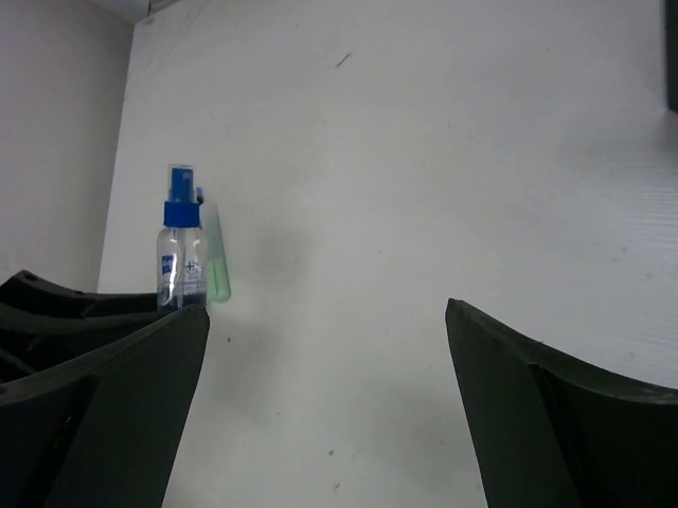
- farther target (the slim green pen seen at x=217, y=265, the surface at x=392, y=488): the slim green pen seen at x=217, y=265
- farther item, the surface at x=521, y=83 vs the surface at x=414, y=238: the surface at x=414, y=238
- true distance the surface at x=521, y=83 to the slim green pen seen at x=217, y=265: 35.3cm
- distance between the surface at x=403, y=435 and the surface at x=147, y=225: 46.1cm
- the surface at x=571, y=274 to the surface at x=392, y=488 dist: 20.5cm
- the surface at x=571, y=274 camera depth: 25.3cm
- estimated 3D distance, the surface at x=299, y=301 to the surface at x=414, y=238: 13.2cm
